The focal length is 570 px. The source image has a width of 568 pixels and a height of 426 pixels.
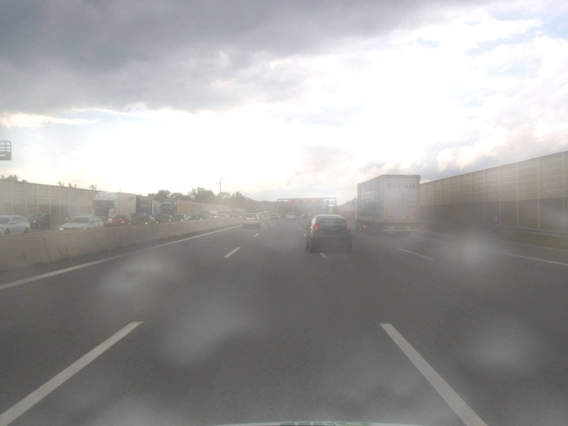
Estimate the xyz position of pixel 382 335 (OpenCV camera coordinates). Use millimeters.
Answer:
(1252, 1482, 7259)

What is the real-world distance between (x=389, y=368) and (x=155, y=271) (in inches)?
406

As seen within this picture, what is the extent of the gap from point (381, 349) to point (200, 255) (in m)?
14.8

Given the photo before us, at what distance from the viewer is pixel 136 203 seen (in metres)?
79.4

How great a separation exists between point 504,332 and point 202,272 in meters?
8.92

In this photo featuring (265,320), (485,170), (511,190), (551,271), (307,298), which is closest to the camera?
(265,320)

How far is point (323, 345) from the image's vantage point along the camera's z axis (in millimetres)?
6687

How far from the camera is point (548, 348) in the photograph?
257 inches

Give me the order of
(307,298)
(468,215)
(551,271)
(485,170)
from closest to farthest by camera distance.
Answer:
(307,298) → (551,271) → (485,170) → (468,215)

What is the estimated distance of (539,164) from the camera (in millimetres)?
43230

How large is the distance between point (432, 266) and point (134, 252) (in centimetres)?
1130

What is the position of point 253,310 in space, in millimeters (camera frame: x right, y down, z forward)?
(-477, 1453, 9027)

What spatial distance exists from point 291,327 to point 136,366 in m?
2.47

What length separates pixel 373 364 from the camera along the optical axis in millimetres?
5824

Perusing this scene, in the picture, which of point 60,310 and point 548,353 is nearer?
point 548,353

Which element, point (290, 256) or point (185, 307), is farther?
point (290, 256)

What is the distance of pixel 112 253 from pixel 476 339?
17136mm

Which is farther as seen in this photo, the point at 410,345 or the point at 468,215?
the point at 468,215

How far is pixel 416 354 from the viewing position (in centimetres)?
626

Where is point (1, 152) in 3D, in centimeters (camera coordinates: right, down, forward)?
(-2700, -549, 5539)

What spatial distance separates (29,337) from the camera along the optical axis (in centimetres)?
709

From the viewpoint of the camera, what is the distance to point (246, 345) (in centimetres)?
666

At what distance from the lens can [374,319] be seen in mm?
8308
